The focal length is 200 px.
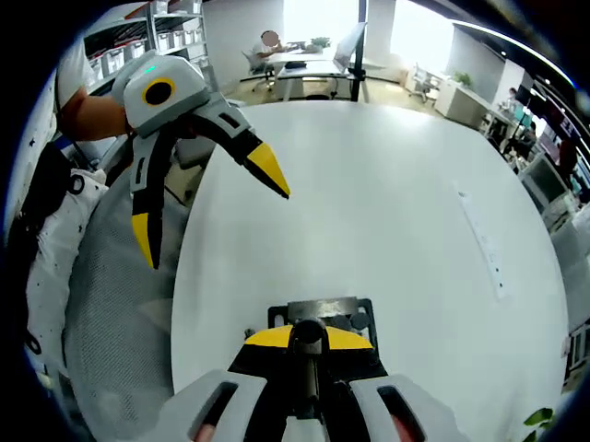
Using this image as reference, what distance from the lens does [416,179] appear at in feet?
1.237

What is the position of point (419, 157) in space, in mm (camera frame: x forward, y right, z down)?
(424, 307, -207)

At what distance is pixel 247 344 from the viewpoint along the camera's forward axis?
79 millimetres

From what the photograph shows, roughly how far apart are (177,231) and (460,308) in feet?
1.711

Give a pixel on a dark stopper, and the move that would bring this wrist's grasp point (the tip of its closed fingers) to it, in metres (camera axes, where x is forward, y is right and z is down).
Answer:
(306, 332), offset (-0.009, -0.002, 0.002)

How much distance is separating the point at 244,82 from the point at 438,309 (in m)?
4.701

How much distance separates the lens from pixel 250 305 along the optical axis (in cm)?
24.9

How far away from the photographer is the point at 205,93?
12.7 centimetres

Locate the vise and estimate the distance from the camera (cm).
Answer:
(324, 307), 20.5 cm

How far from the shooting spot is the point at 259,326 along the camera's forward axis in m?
0.234

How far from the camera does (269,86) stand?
2.682m

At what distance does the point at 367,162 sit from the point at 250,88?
3.630m

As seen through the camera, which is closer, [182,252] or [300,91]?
[182,252]

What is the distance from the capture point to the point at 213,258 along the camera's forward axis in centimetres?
28.4

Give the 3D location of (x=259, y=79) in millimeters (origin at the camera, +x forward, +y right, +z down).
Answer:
(3096, -943, -3288)

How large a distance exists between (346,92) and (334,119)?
101.9 centimetres

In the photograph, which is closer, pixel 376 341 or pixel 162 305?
pixel 376 341

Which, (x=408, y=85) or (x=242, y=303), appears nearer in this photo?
(x=242, y=303)

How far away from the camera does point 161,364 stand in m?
0.198
